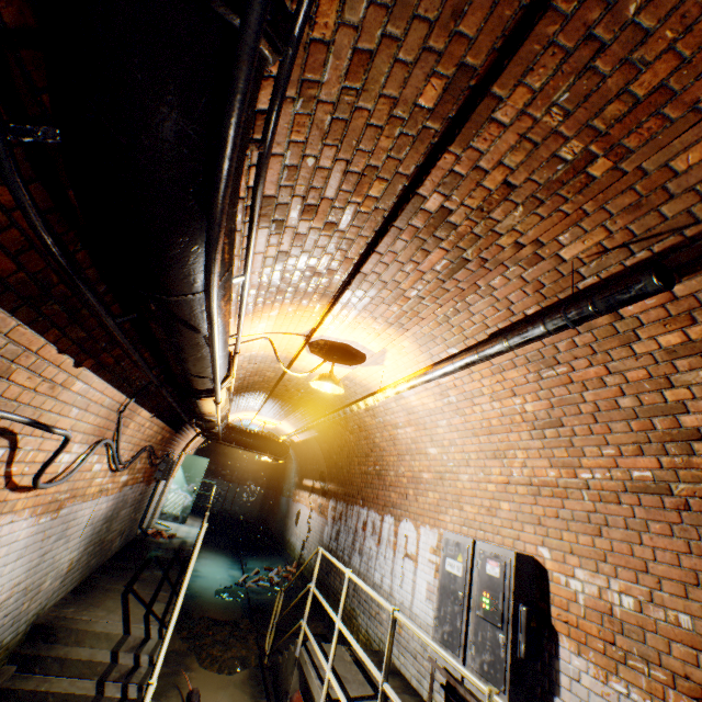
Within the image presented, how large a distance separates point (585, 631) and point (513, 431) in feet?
5.51

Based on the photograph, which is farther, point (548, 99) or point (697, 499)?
point (697, 499)

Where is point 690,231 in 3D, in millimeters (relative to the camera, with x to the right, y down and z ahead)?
(1782, -625, 1843)

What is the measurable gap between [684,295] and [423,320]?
6.45 feet

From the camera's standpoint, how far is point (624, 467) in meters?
2.75

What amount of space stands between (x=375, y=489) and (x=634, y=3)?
7287mm

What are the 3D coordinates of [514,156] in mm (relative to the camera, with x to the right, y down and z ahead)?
(809, -961, 1732)

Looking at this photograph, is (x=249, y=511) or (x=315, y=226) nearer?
(x=315, y=226)

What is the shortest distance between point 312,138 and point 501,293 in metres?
1.86

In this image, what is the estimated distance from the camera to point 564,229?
217 centimetres

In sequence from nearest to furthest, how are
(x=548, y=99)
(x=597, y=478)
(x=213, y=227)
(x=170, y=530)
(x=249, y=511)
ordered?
1. (x=213, y=227)
2. (x=548, y=99)
3. (x=597, y=478)
4. (x=170, y=530)
5. (x=249, y=511)

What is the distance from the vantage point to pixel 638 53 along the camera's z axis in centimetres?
128

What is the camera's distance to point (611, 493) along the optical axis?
287 cm

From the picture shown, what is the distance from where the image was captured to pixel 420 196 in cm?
208

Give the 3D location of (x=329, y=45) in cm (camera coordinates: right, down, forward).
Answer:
(-8, -120, 138)

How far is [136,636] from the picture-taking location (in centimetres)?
416

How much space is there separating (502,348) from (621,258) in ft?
2.92

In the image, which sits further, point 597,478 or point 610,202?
point 597,478

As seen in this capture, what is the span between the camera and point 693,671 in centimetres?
224

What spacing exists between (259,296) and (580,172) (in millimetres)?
2649

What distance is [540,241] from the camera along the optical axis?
231 cm

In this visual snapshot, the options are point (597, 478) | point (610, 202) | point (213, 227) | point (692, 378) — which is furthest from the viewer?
point (597, 478)

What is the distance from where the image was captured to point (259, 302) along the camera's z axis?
11.6ft
